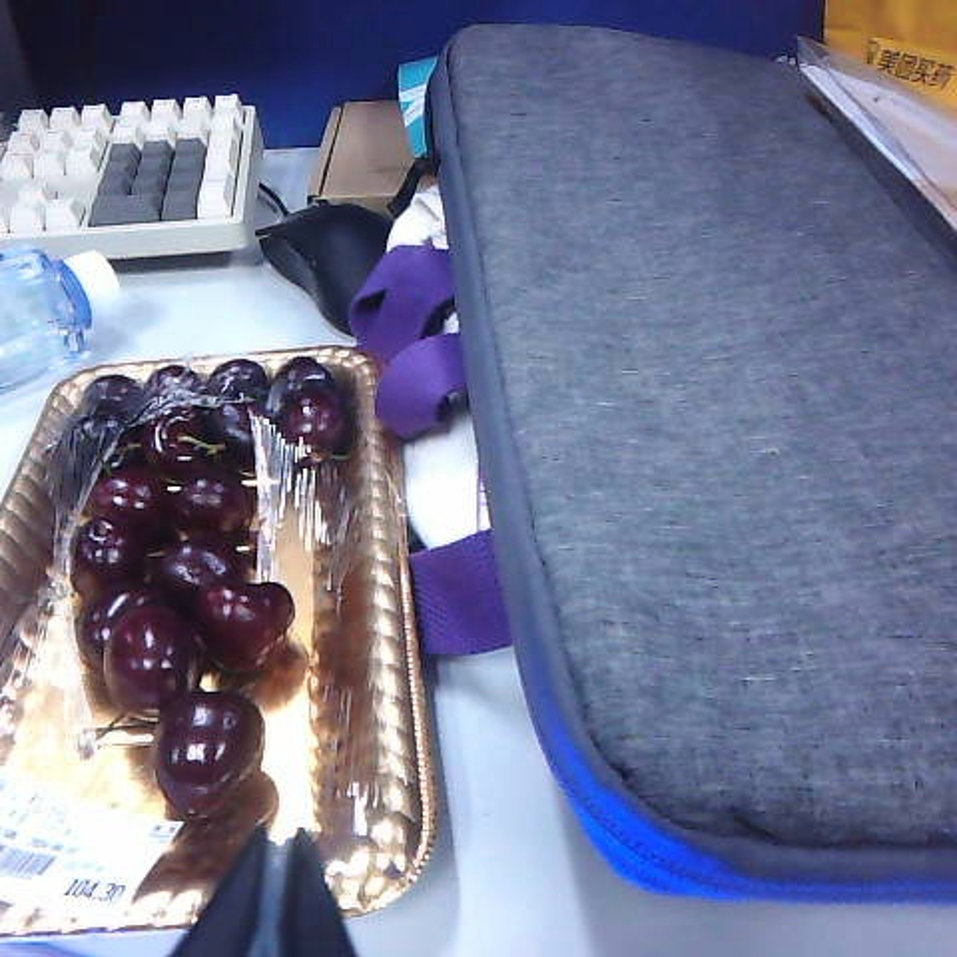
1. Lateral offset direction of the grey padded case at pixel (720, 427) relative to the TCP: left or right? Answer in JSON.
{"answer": "right"}
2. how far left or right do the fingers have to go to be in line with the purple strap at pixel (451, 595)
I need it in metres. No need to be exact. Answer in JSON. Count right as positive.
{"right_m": 0.03}
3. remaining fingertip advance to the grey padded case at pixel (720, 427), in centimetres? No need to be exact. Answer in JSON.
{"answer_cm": 15}
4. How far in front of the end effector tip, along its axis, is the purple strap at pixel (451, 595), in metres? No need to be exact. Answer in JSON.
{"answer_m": 0.15}
